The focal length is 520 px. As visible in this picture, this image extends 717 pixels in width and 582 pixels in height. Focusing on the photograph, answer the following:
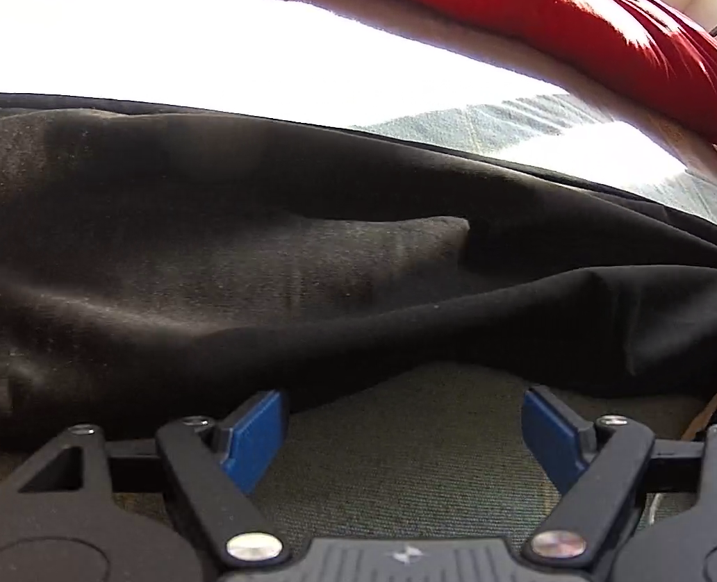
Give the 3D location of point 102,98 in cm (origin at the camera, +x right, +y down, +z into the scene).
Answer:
(-14.8, -10.7, 25.7)

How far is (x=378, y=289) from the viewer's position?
22.8 centimetres

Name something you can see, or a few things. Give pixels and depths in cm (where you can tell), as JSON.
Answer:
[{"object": "black garment", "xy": [203, 248]}, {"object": "grey-green bed sheet", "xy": [412, 442], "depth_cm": 19.4}]

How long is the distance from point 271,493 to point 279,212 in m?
0.13

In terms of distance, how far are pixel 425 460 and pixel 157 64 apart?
28.9 centimetres

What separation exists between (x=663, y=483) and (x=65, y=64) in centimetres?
36.1

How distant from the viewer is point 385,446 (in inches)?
7.48

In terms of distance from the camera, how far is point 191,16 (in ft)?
1.19

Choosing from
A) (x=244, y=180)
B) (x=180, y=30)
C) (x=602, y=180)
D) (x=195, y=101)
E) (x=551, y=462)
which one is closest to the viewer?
(x=551, y=462)

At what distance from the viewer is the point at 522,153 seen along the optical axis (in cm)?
38.3

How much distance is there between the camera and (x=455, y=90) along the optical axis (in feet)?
1.38

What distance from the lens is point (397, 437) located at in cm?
19.3

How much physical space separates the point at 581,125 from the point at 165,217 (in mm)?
439

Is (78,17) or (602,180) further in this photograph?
(602,180)

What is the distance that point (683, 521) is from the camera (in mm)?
58

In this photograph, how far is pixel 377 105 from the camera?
35.7cm

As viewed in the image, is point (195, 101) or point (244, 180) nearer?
point (244, 180)

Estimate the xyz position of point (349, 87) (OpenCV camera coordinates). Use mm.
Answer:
(-9, -149, 361)
